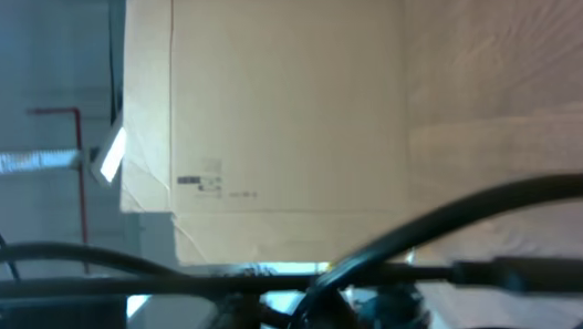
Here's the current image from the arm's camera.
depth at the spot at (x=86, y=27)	333.9 cm
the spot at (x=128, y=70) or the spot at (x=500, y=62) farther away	the spot at (x=128, y=70)
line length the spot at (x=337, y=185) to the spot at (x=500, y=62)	59.5 cm
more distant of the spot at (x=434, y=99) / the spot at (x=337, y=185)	the spot at (x=337, y=185)
